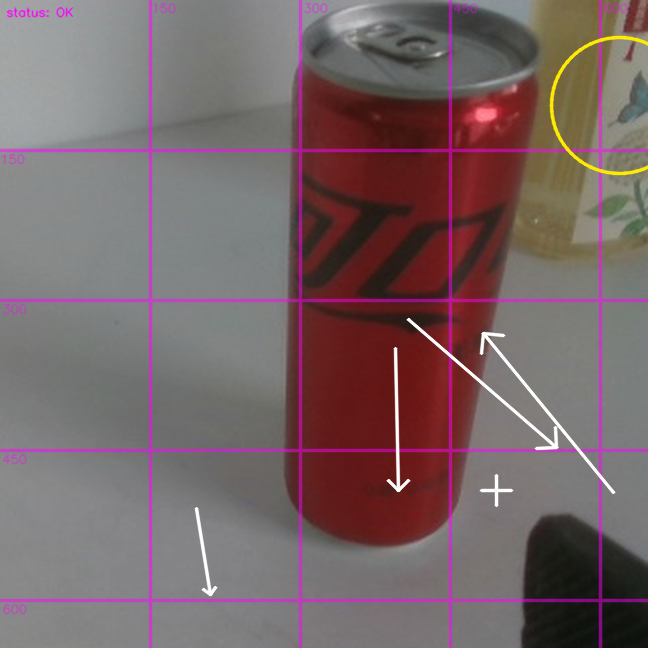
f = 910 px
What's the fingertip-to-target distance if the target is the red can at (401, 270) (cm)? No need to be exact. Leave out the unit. 11
